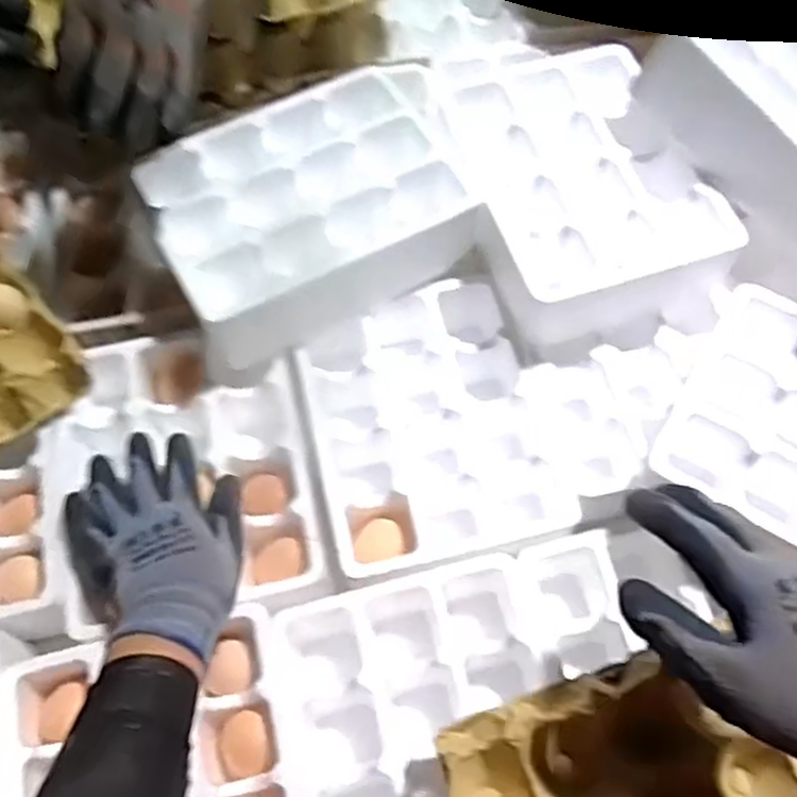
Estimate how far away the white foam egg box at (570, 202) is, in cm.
69.1
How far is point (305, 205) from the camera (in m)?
0.634
